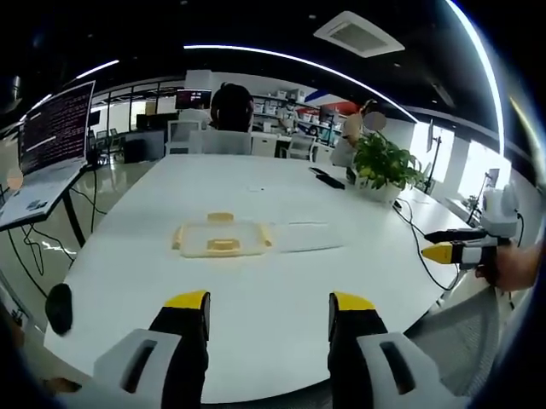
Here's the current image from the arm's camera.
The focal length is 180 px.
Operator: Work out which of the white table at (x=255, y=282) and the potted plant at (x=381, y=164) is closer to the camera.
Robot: white table
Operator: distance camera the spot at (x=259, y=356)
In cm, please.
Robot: 17.2
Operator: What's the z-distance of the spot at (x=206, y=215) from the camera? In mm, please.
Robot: 445
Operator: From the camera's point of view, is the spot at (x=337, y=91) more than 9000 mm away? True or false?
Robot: False.
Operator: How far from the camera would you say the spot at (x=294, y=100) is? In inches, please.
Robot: 202.9
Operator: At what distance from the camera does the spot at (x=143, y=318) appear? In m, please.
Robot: 0.175
